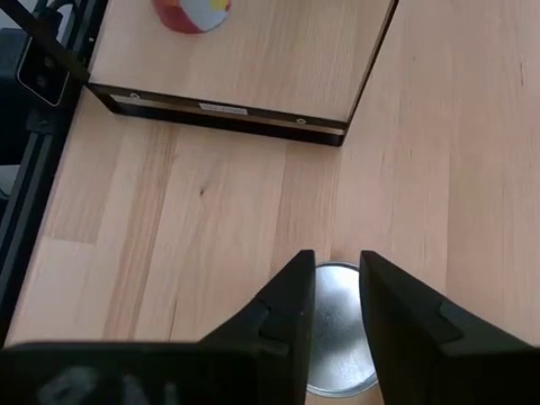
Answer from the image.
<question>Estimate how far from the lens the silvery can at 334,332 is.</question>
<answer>Approx. 19.2 centimetres.</answer>
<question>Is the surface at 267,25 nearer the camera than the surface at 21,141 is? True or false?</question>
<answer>True.</answer>
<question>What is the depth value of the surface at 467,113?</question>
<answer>Approx. 31.4 centimetres.</answer>
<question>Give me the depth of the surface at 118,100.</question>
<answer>Approx. 30.2 centimetres.</answer>
